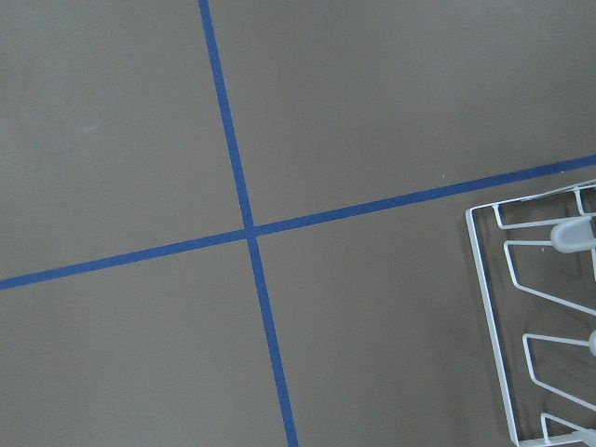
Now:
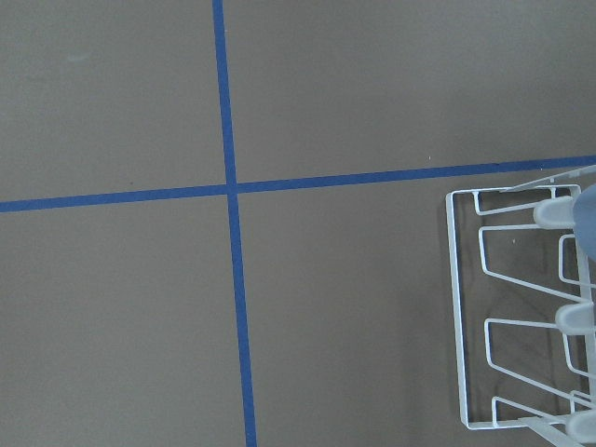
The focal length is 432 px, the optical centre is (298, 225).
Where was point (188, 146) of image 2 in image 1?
[204, 197]
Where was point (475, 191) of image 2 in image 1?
[495, 204]
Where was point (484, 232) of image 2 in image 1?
[510, 246]
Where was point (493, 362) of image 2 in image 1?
[536, 378]
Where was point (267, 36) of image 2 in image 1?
[266, 79]
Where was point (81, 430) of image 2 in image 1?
out of view
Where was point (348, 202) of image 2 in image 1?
[366, 231]
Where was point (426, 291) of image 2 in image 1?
[457, 311]
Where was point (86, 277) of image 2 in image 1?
[123, 334]
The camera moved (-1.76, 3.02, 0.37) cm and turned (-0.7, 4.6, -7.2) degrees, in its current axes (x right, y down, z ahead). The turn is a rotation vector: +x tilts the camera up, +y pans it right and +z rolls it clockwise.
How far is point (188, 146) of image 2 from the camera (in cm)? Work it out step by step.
Match in image 1: (204, 197)
Lens distortion: small
With the camera's turn undone = (204, 197) rotated by (0.7, -4.6, 7.2) degrees = (172, 177)
Parallax in y = 177 - 146 = 31 px
Pixels from centre = 177 - 225 = -48 px
Depth = (focal length × move down - pixels from centre × move ahead) / parallax = (432 × 3.02 - (-48) × 0.37) / 31 = (1304.64 - (-17.76)) / 31 = 1322.4 / 31 = 42.7 cm
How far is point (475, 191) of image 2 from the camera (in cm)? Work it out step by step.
Match in image 1: (495, 204)
Lens distortion: small
With the camera's turn undone = (495, 204) rotated by (0.7, -4.6, 7.2) degrees = (456, 221)
Parallax in y = 221 - 191 = 30 px
Pixels from centre = 221 - 225 = -4 px
Depth = (focal length × move down - pixels from centre × move ahead) / parallax = (432 × 3.02 - (-4) × 0.37) / 30 = (1304.64 - (-1.48)) / 30 = 1306.12 / 30 = 43.5 cm
